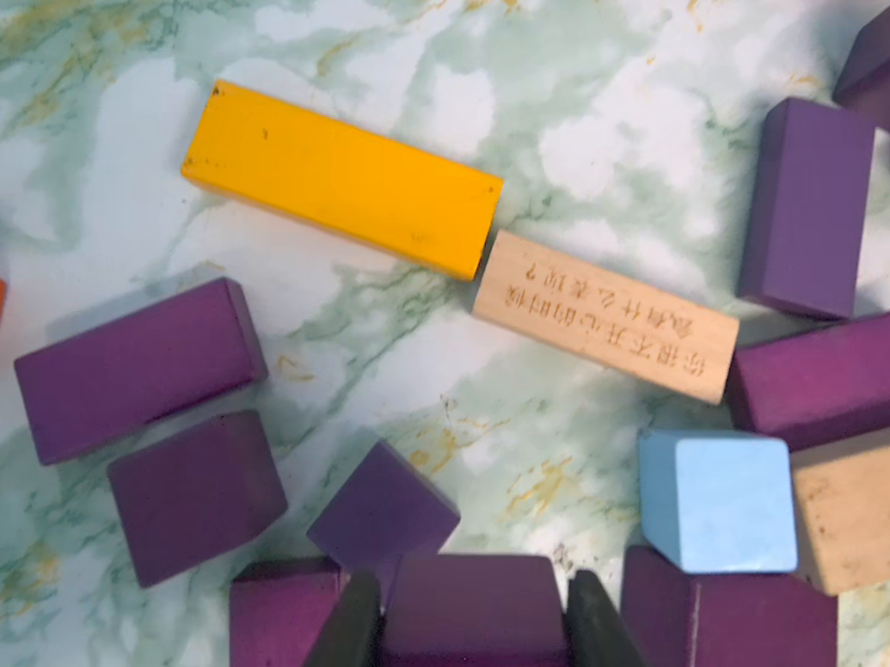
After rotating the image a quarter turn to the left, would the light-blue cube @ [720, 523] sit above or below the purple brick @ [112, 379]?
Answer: Above
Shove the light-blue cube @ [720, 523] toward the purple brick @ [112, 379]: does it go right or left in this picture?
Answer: Left
